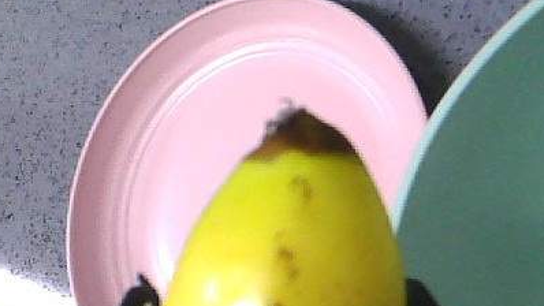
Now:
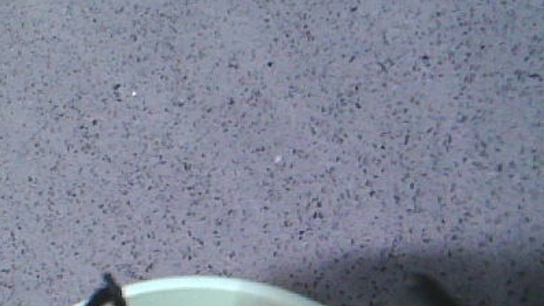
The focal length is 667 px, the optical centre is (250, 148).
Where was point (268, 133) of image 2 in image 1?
out of view
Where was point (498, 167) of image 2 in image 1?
out of view
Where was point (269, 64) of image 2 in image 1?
out of view
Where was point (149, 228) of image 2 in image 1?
out of view
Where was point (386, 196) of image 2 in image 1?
out of view
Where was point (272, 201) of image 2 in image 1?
out of view
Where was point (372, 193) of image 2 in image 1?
out of view
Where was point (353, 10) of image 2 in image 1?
out of view
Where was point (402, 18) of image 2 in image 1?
out of view
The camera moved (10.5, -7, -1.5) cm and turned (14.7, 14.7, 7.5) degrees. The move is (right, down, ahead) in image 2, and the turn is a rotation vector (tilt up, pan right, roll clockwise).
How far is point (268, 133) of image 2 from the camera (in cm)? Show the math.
Same point in image 1: out of view, so can't triangulate
Estimated depth ≈ 30.8 cm
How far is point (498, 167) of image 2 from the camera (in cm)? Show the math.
Same point in image 1: out of view, so can't triangulate
Estimated depth ≈ 26.2 cm
